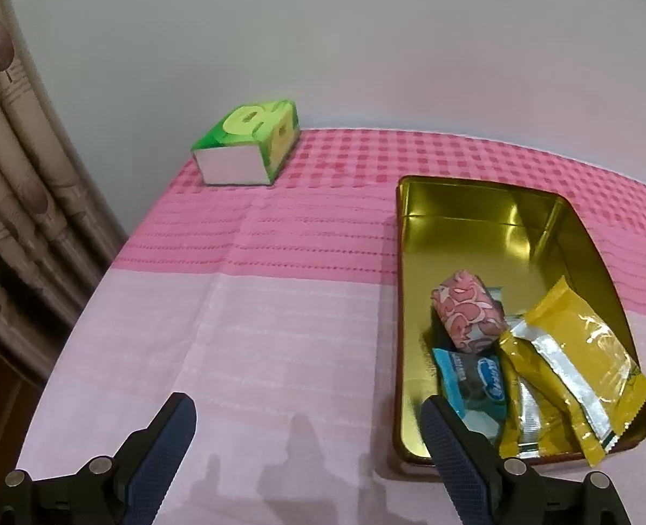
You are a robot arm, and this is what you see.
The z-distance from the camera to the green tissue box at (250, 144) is 0.34 m.
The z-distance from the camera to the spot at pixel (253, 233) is 0.32 m.
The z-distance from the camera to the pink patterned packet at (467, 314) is 0.18 m.
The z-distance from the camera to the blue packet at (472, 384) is 0.16 m.
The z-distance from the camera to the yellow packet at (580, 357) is 0.14 m.
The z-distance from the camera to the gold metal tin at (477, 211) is 0.29 m.
